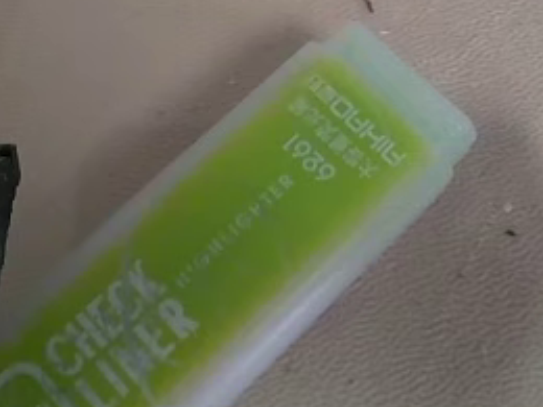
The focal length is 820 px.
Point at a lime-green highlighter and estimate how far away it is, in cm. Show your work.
Pixel: (203, 330)
Edges: (82, 250), (233, 400)
Size in the image = sqrt((233 - 82)^2 + (400 - 250)^2) = 213 px
True size ≈ 2.4 cm
Depth = focal length * true size / size in the image = 820 * 2.4 / 213 = 9.2 cm
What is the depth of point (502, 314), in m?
0.102
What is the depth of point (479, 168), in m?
0.110
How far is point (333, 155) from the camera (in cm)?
9.7
